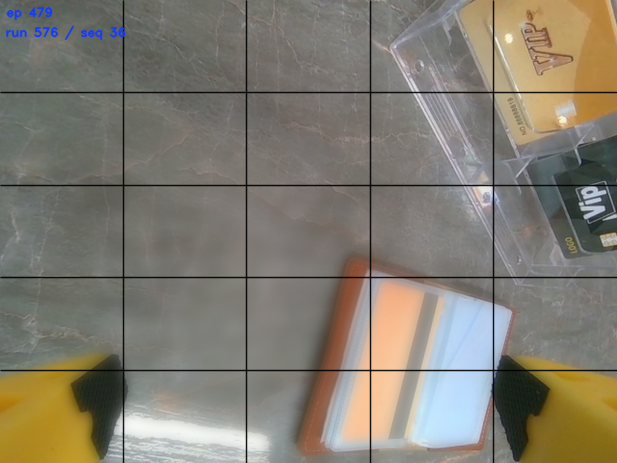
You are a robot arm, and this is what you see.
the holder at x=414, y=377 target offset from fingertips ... 6.2cm right, then 10.0cm down, then 9.3cm forward
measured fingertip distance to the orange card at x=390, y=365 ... 13.1cm
